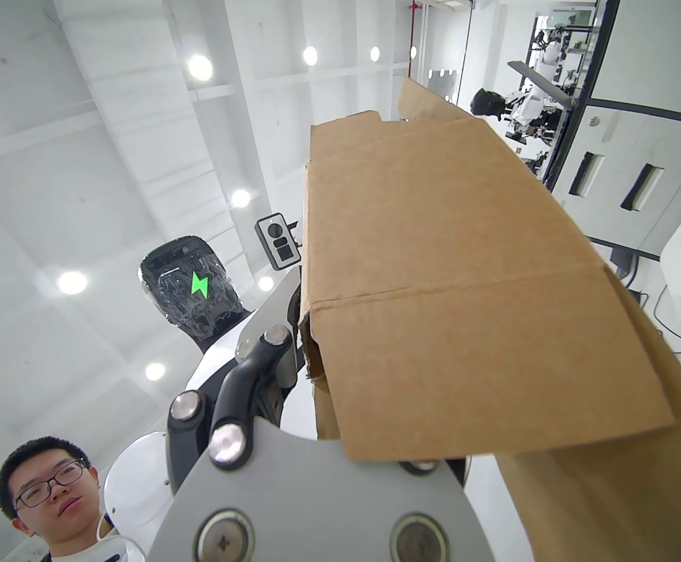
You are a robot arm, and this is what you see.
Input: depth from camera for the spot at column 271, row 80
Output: 4075 mm.
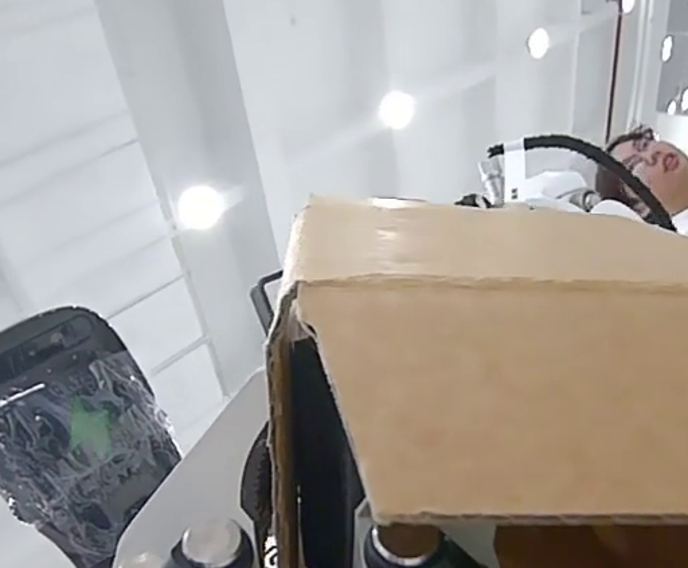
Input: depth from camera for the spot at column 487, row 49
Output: 6581 mm.
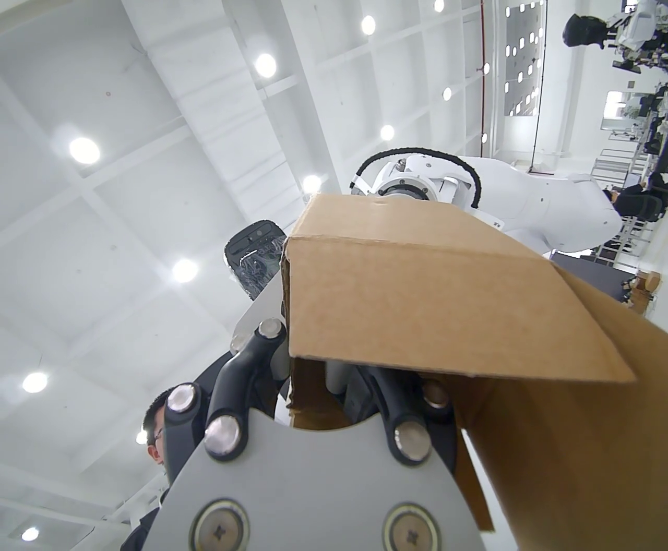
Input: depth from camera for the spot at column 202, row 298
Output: 4497 mm.
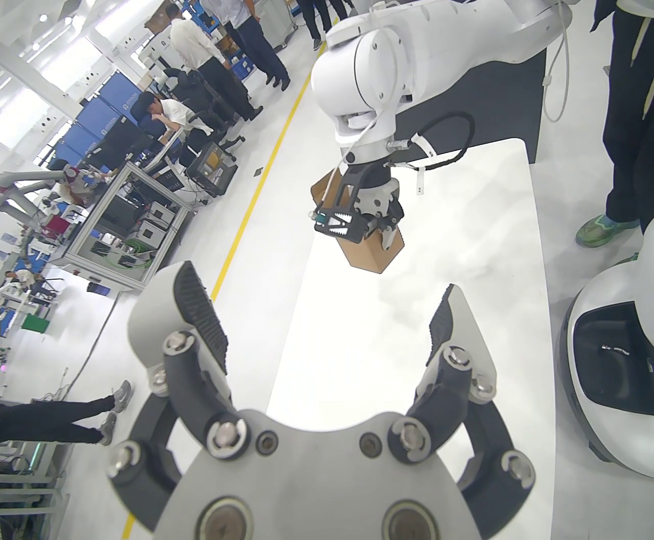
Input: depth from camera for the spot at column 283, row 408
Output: 626 mm.
